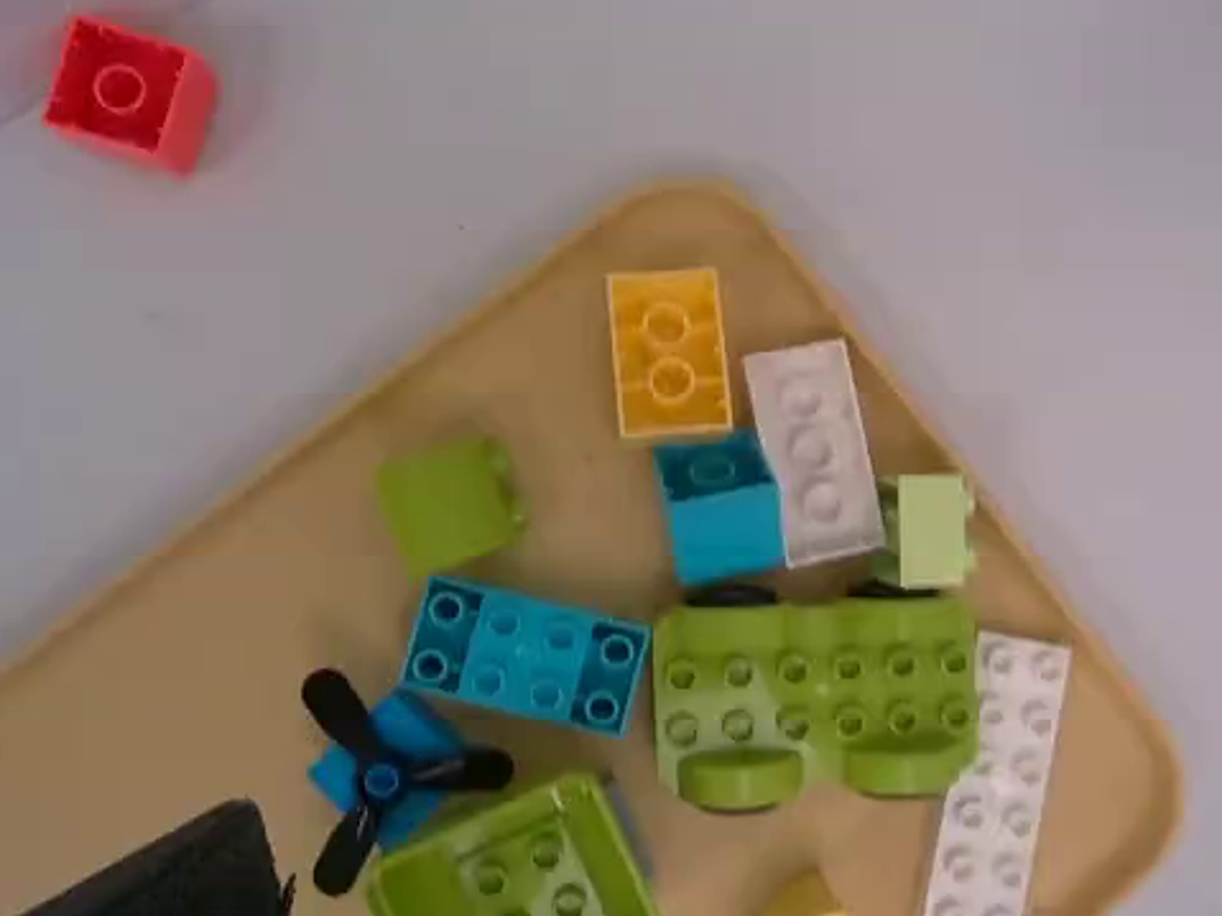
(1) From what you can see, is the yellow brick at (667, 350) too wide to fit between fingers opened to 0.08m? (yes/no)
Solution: No
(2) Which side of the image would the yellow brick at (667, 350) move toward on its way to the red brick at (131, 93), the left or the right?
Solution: left
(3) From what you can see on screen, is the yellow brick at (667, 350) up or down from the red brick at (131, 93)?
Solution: down
